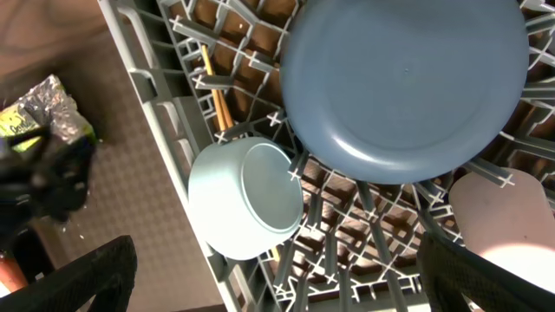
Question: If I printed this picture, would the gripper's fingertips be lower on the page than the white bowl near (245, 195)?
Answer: yes

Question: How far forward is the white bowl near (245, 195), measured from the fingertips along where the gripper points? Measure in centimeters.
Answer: 11.7

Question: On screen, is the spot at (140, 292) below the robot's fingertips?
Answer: yes

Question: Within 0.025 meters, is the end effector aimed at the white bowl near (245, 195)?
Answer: no

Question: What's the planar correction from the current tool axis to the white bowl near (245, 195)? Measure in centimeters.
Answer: left 2.4, down 5.1

